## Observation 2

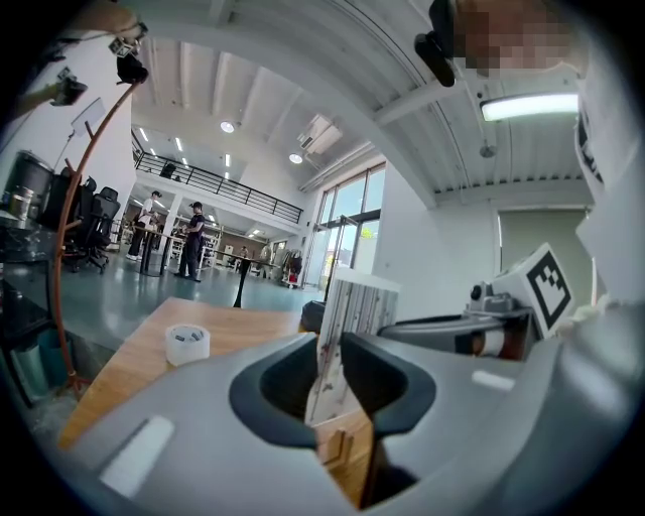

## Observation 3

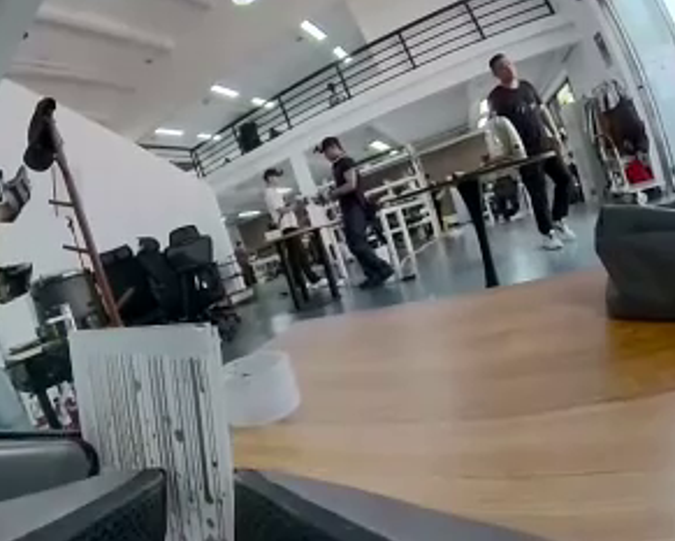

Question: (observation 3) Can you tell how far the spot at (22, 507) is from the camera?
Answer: Close to 0.05 meters.

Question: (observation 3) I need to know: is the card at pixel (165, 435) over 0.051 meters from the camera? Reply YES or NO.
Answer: YES.

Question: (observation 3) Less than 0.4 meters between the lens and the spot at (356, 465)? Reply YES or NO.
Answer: YES.

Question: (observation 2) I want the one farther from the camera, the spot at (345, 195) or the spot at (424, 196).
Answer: That's the spot at (345, 195).

